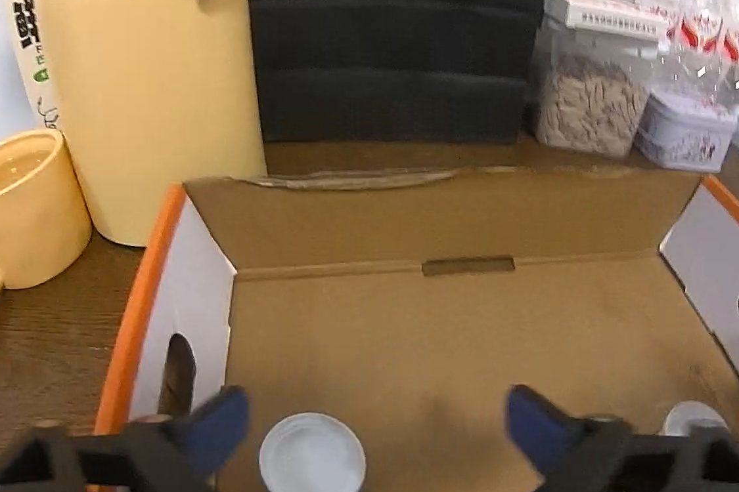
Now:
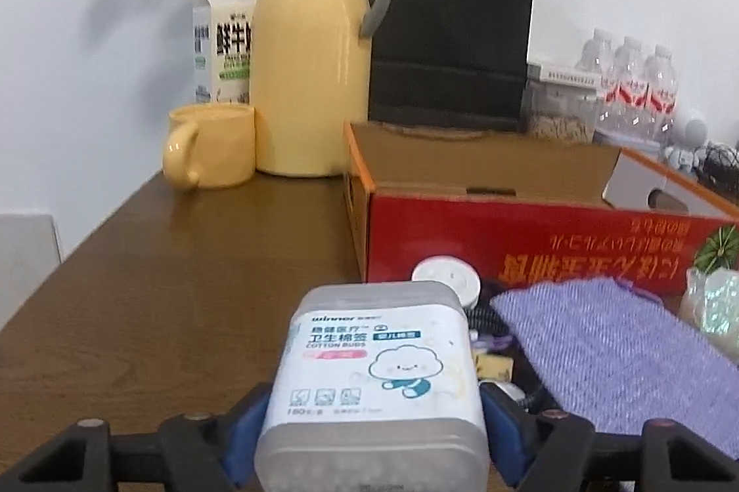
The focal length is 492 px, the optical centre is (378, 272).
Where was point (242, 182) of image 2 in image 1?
[67, 266]
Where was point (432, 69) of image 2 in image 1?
[379, 4]
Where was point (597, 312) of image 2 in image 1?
out of view
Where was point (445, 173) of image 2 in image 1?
[381, 244]
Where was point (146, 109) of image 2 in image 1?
[13, 94]
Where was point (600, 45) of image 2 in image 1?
out of view
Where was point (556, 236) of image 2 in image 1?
out of view
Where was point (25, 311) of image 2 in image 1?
out of view
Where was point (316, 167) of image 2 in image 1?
hidden
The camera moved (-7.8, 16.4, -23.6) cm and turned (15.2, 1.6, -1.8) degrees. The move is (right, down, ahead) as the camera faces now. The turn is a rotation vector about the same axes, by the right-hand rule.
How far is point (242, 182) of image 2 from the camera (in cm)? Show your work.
In image 1: (67, 266)
Lens distortion: too large to triangulate
Estimated depth ≈ 51.2 cm
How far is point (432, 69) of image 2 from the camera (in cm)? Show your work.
In image 1: (379, 4)
Lens distortion: too large to triangulate
Estimated depth ≈ 63.0 cm
